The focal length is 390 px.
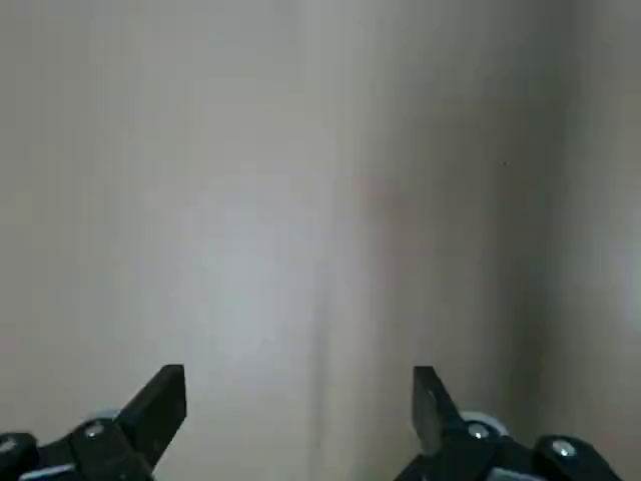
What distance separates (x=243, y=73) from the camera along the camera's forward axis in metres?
0.587

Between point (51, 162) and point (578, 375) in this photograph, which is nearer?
point (51, 162)

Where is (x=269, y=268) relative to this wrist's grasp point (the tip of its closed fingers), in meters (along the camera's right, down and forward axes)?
(-0.075, -0.015, 0.468)

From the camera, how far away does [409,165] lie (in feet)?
1.983

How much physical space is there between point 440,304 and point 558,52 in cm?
42.4

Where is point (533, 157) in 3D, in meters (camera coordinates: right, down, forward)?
(0.330, -0.138, 0.603)

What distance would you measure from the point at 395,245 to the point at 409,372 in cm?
21.5

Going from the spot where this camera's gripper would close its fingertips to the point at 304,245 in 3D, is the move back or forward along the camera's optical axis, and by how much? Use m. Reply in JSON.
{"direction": "forward", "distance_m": 0.463}

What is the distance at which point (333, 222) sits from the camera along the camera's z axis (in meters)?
0.615

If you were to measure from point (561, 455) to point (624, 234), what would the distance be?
687 mm

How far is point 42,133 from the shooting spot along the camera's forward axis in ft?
1.966

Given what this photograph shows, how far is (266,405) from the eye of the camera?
0.652 metres

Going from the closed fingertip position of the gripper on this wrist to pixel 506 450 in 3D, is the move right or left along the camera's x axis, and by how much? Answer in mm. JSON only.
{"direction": "right", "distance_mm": 53}

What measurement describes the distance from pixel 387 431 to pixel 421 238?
1.089 ft

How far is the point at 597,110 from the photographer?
1.948ft

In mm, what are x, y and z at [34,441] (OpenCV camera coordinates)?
(-75, 51, 101)

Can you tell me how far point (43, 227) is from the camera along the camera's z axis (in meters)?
0.617

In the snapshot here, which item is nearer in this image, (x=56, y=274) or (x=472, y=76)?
(x=472, y=76)

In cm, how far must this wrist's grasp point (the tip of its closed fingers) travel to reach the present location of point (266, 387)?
53.3

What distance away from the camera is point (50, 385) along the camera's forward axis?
64.9cm

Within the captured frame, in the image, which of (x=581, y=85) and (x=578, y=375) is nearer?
(x=581, y=85)

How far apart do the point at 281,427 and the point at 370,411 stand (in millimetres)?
152

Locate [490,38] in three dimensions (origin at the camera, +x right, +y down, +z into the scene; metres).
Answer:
(0.253, -0.313, 0.581)

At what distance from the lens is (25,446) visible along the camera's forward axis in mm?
92

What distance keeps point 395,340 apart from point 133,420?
0.564 meters
